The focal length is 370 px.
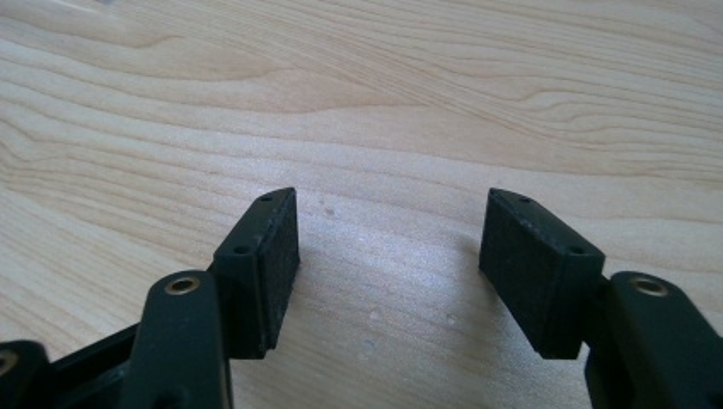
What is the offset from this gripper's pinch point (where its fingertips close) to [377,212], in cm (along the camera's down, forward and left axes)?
(-0.4, 1.0, 0.3)

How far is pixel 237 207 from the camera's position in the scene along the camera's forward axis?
0.123 m

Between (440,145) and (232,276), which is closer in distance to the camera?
(232,276)

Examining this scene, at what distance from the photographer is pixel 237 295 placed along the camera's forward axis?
67mm

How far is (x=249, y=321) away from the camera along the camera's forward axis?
6.9 centimetres

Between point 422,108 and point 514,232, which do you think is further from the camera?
point 422,108

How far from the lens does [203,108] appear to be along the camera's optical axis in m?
0.142

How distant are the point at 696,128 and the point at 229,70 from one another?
182mm

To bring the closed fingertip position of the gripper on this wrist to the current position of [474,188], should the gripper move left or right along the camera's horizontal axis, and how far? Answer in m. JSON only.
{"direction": "right", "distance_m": 0.030}

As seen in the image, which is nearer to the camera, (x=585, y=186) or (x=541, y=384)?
(x=541, y=384)

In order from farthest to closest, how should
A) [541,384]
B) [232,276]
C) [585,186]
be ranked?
[585,186] > [541,384] > [232,276]

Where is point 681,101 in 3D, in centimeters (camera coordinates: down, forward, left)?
(-4.0, 14.4, -12.5)

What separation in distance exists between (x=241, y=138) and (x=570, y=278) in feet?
0.370

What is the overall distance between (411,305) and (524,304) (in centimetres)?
3.7

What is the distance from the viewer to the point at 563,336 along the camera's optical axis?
2.84 inches

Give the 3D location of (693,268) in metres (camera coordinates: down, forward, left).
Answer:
(0.020, 0.114, -0.103)

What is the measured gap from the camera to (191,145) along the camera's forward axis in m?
0.134

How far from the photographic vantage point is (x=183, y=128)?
0.137 metres

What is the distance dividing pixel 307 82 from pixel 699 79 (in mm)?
158

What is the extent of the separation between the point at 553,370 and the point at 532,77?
11.0 centimetres

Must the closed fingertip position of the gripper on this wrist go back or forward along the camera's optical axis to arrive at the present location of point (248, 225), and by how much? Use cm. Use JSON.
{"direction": "back", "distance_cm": 3.6}

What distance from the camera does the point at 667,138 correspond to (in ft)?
0.446

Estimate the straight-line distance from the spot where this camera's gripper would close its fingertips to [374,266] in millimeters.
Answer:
14

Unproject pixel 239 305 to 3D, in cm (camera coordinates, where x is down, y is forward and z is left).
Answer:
(1.9, 6.8, 2.2)

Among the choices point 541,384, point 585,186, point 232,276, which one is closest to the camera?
point 232,276

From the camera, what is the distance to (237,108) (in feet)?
0.465

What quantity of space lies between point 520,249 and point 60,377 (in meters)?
0.085
